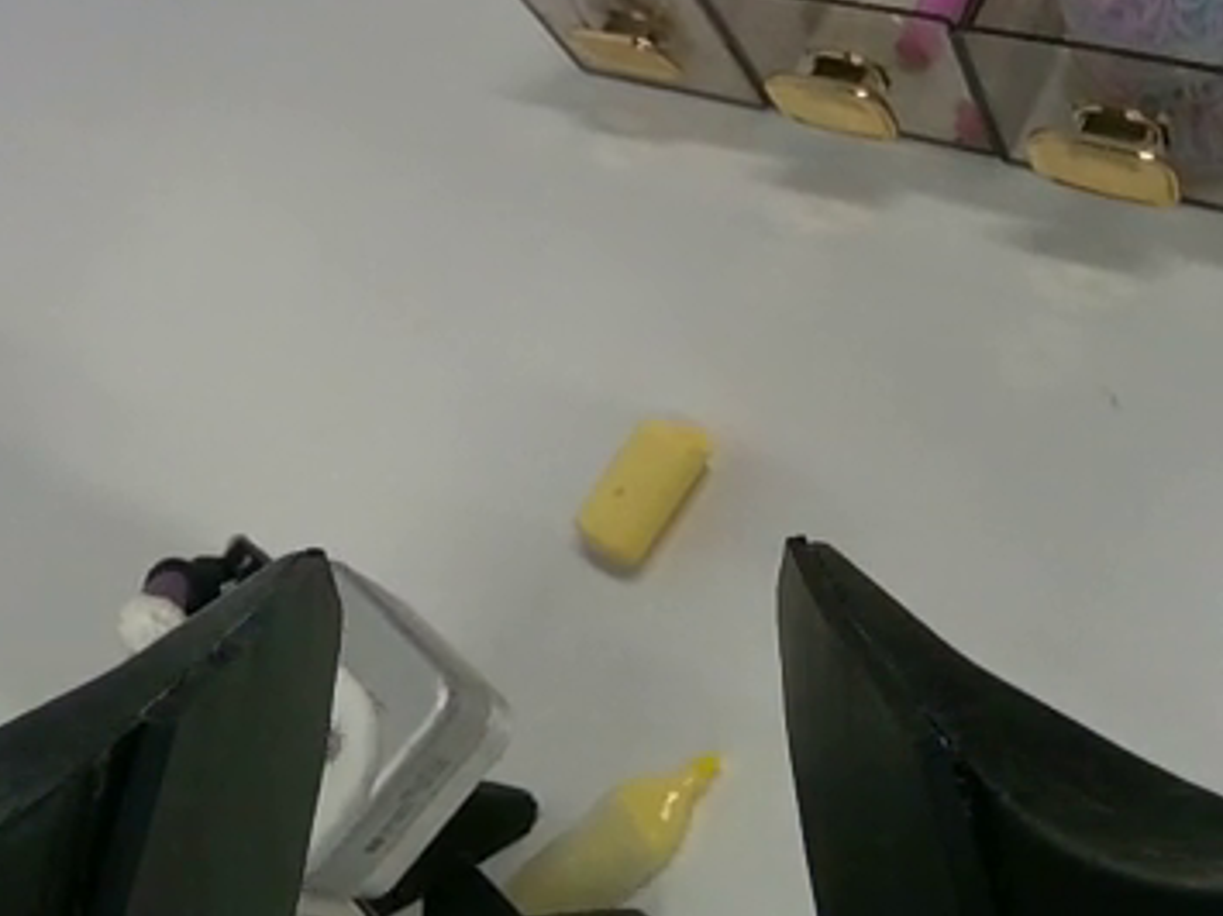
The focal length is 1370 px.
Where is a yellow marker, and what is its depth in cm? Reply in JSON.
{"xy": [632, 831], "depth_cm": 36.1}
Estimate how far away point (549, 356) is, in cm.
43.8
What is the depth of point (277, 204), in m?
0.523
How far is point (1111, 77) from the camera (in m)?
0.324
